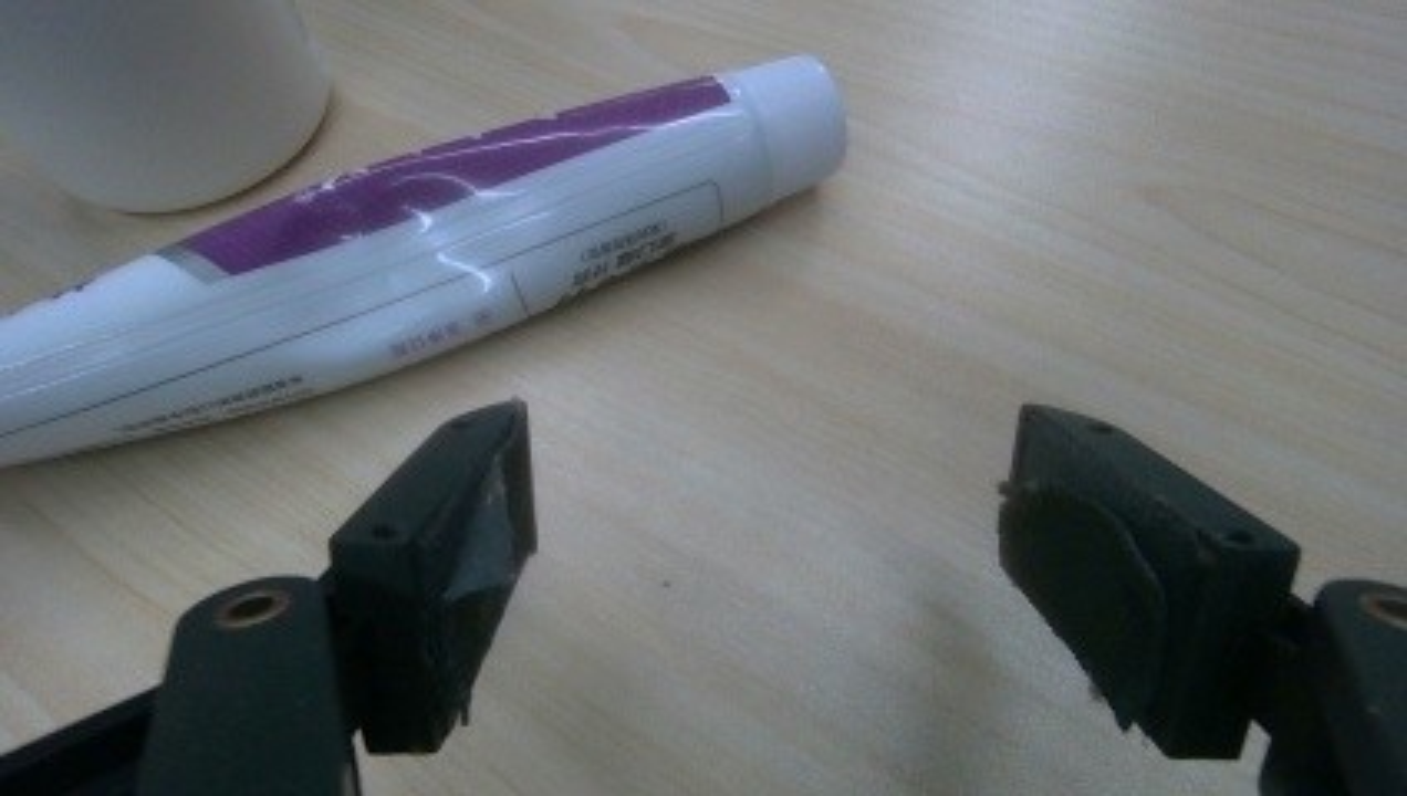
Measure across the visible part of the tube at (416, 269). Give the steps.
Actual span ≈ 3.5 cm
Endpoints: (381, 168), (445, 349)
Apparent span = √((445 - 381)² + (349 - 168)²) = 192 px
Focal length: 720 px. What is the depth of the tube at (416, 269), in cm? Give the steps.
Depth = focal length × actual span / apparent span = 720 × 3.5 / 192 = 13.1 cm
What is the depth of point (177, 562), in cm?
13.0
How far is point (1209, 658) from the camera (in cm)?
6.3
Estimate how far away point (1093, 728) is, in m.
0.110
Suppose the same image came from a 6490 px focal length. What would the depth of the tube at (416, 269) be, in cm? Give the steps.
Depth = focal length × actual span / apparent span = 6490 × 3.5 / 192 = 118.3 cm
